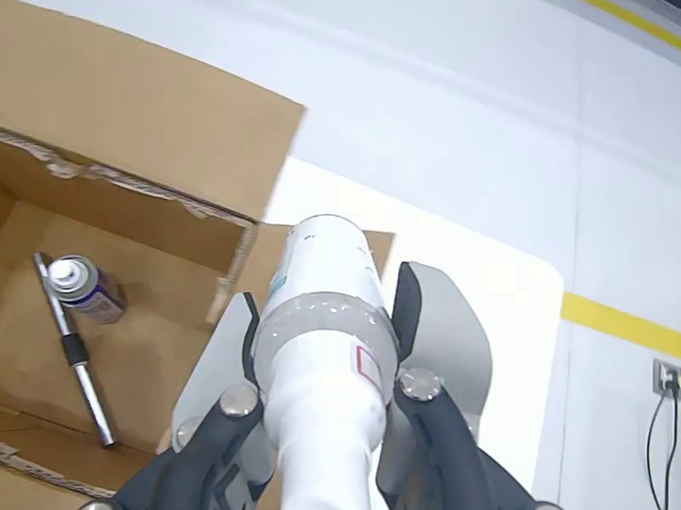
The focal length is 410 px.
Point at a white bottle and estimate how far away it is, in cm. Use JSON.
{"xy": [324, 338], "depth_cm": 9.5}
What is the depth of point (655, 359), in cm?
130.0
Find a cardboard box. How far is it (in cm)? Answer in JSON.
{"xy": [61, 134], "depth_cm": 33.1}
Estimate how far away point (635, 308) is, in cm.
135.8
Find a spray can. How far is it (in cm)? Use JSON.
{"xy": [79, 286], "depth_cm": 36.0}
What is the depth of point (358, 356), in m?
0.092
